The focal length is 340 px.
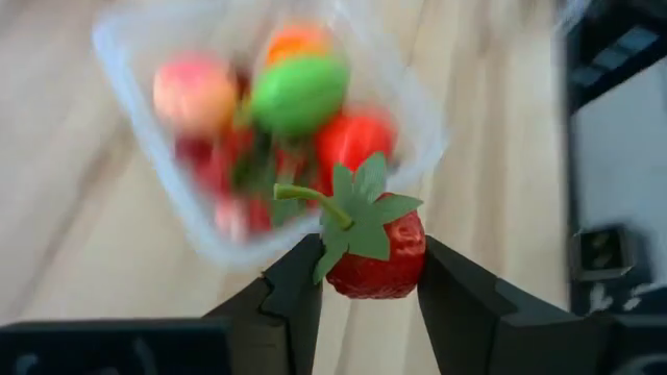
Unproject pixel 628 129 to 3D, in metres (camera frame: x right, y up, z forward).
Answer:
(0.328, 0.069, 0.374)

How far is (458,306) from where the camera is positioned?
74mm

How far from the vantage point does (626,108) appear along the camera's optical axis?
0.38 meters

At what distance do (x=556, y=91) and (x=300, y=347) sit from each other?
1.319 ft

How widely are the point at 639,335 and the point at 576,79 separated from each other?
43.8 cm

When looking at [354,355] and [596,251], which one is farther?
[596,251]

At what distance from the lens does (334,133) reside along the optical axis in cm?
21.9

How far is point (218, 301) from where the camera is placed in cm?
20.7

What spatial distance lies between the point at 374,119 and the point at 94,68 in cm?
19.3

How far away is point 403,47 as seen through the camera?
0.32 metres

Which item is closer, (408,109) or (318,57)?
(318,57)

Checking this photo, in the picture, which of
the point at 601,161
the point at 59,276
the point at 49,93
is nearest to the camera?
the point at 59,276

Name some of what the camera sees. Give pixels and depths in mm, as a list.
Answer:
- toy strawberry [376, 259]: 88 mm

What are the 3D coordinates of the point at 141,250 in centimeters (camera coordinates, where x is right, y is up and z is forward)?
(-11.8, -3.6, 20.3)

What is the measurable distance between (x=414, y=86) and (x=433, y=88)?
1.9 cm

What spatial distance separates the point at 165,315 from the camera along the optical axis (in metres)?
0.20

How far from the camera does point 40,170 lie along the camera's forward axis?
7.84 inches

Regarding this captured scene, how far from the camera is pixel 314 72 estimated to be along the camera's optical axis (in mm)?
210
